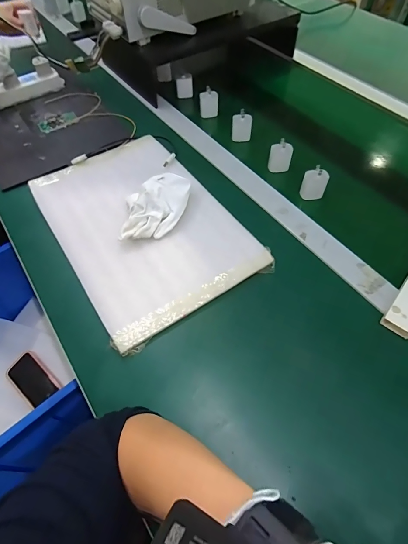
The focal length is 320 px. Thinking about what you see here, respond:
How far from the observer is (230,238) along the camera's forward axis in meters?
0.52

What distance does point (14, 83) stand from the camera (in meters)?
0.76

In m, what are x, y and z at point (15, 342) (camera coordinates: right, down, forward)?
(-0.478, 0.178, 0.807)

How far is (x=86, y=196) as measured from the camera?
0.59m

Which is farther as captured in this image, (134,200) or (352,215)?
(352,215)

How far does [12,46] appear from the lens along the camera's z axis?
0.80 m

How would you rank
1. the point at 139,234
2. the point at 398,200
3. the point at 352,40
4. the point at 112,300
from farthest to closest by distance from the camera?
1. the point at 352,40
2. the point at 398,200
3. the point at 139,234
4. the point at 112,300

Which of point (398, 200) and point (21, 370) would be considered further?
point (21, 370)

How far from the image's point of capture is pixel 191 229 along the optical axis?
1.750ft

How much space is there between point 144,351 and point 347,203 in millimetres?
618

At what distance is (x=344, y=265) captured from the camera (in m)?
0.50

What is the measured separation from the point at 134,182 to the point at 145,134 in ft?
0.50

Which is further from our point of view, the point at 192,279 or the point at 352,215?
the point at 352,215

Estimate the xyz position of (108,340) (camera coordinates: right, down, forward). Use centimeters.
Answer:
(-13.2, 9.5, 44.1)

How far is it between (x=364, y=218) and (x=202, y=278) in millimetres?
494

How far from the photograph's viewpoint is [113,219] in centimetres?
55.5

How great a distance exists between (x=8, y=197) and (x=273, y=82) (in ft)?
2.58

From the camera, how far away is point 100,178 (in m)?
0.61

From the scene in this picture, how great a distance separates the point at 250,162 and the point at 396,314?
483 millimetres

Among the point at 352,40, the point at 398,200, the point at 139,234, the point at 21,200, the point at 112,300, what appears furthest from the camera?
the point at 352,40

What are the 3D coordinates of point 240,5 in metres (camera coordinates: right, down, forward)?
(0.091, -0.662, 0.790)

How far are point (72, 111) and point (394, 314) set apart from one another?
2.549 feet

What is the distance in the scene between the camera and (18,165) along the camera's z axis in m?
0.66
